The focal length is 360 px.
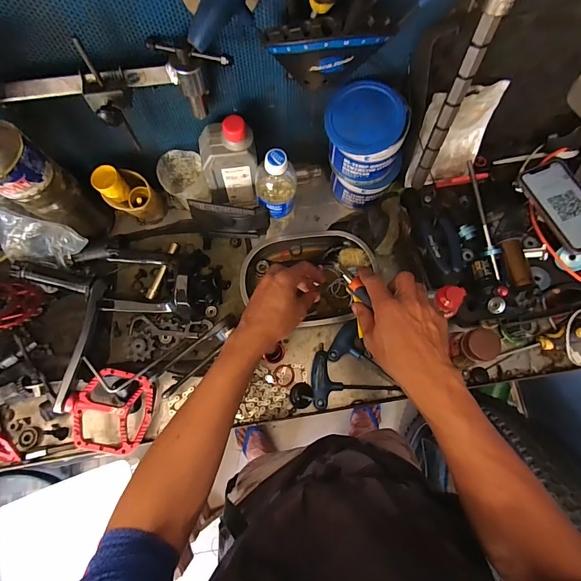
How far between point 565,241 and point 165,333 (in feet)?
2.026

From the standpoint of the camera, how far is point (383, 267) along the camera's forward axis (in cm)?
60.9

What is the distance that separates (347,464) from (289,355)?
0.181m

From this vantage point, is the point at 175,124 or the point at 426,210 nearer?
the point at 175,124

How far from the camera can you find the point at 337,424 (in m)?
1.329

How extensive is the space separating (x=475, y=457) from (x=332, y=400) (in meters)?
0.239

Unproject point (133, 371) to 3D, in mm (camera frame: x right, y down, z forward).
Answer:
(-240, 124, 546)

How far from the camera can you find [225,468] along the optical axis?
128.5 centimetres

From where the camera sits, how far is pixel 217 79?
0.447 metres

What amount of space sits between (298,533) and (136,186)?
0.523 meters

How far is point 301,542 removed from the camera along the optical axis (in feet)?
1.084

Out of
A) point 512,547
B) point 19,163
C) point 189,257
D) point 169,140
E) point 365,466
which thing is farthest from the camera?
point 189,257

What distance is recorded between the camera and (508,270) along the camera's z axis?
51.9cm

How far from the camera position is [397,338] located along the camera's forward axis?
0.384 meters

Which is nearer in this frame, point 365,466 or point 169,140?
point 365,466

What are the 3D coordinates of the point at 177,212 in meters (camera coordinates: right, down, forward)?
(-0.199, -0.137, 0.629)

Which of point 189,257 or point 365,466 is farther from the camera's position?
point 189,257

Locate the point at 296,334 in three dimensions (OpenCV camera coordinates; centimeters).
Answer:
(0.9, 7.3, 58.8)

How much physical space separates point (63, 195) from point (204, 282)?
0.758 feet

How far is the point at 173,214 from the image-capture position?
2.063 feet

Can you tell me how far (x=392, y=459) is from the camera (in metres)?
0.539

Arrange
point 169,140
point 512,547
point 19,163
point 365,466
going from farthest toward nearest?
point 169,140, point 365,466, point 19,163, point 512,547

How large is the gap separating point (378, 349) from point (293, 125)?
14.22 inches
